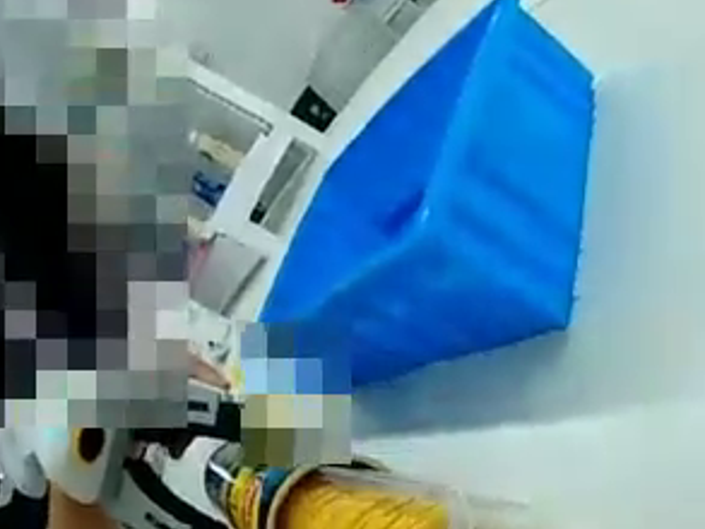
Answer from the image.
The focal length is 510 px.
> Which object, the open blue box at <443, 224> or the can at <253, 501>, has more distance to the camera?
The can.
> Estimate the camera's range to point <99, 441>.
250 mm.
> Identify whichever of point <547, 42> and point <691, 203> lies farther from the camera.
Point <547, 42>.
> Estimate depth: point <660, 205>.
162 mm.
